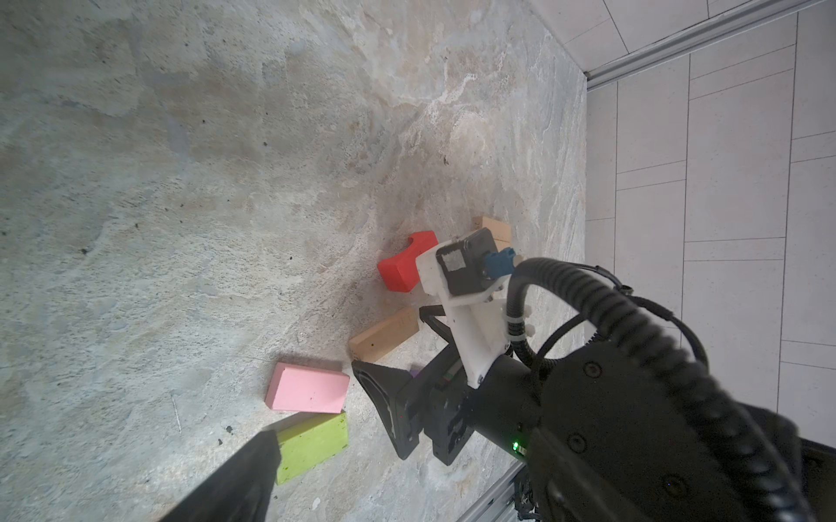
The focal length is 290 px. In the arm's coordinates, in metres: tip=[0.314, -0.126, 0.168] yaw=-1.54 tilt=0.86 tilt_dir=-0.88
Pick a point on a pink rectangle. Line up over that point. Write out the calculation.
Pink rectangle: pixel (303, 388)
Going straight down, the gripper lands at: (251, 357)
Offset right in the picture ≈ 0.032 m
Offset up in the picture ≈ -0.025 m
Picture right, in the arm's axes = (cos(yaw), sin(yaw)) = (cos(-1.54), sin(-1.54)) = (0.031, -1.000)
Picture up, in the arm's axes = (-sin(yaw), cos(yaw)) = (1.000, 0.031)
Move = offset right × picture right + offset up × picture up = 0.032 × (0.031, -1.000) + (-0.025) × (1.000, 0.031) = (-0.024, -0.033) m
Goal = tip + move = (0.314, -0.126) + (-0.024, -0.033) = (0.290, -0.159) m
Length of the move = √((-0.024)² + (-0.033)²) = 0.041 m
Lined up already (within 0.02 m)? 0.041 ≥ 0.02, so no
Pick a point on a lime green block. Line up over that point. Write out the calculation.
Lime green block: pixel (315, 439)
Going straight down, the gripper lands at: (251, 357)
Offset right in the picture ≈ 0.043 m
Offset up in the picture ≈ -0.065 m
Picture right, in the arm's axes = (cos(yaw), sin(yaw)) = (cos(-1.54), sin(-1.54)) = (0.031, -1.000)
Picture up, in the arm's axes = (-sin(yaw), cos(yaw)) = (1.000, 0.031)
Move = offset right × picture right + offset up × picture up = 0.043 × (0.031, -1.000) + (-0.065) × (1.000, 0.031) = (-0.064, -0.045) m
Goal = tip + move = (0.314, -0.126) + (-0.064, -0.045) = (0.250, -0.171) m
Length of the move = √((-0.064)² + (-0.045)²) = 0.078 m
Lined up already (within 0.02 m)? 0.078 ≥ 0.02, so no
